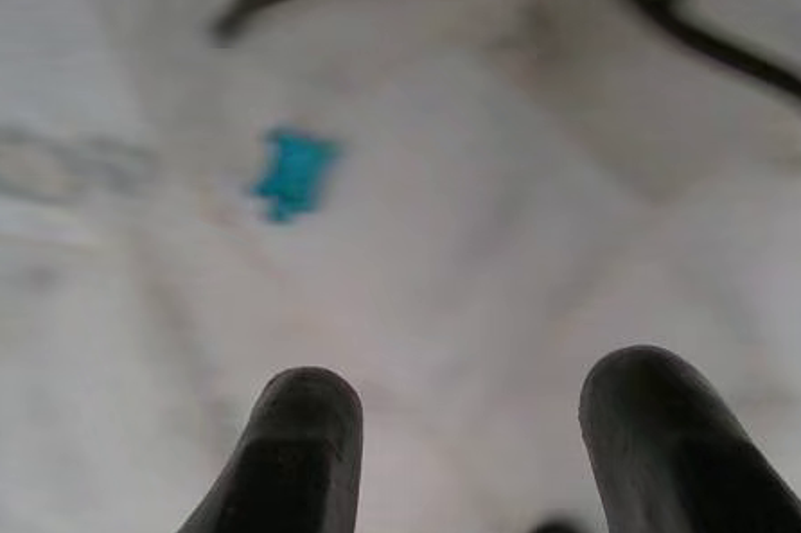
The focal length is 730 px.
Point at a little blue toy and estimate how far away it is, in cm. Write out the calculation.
Pixel: (291, 185)
Opposite edges: (279, 224), (305, 134)
Size in pixels = √((305 − 279)² + (224 − 134)²) = 94 px
Physical size ≈ 9.2 cm
Depth = focal length × physical size / size in pixels = 730 × 9.2 / 94 = 71.4 cm
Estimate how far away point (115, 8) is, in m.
0.777
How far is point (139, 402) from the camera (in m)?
0.738
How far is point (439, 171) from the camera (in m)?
0.723
